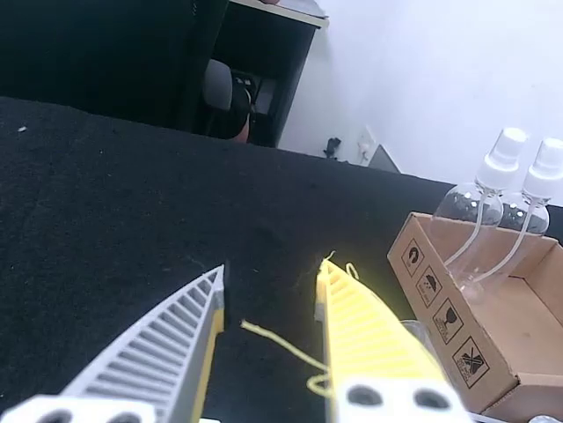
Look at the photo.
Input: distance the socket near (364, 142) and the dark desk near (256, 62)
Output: 0.56 m.
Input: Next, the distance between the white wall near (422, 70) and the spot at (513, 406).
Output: 1.30 m.
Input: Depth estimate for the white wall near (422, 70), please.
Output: 1.37 m.
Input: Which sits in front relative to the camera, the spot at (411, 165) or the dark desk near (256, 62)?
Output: The spot at (411, 165).
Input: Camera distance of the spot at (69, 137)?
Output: 0.45 m.
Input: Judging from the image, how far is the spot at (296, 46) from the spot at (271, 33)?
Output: 0.12 m.
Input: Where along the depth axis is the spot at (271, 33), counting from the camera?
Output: 1.59 m.
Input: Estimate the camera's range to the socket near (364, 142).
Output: 1.69 m.
